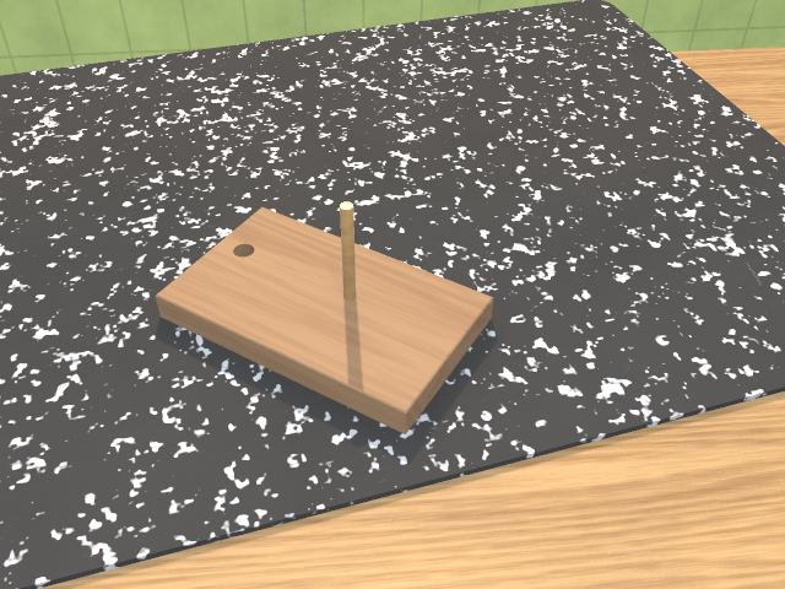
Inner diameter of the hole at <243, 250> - 0.3 in
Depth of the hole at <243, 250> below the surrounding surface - 0.2 in
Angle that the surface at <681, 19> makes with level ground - 90°
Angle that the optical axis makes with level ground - 42°
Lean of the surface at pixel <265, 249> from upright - 90°
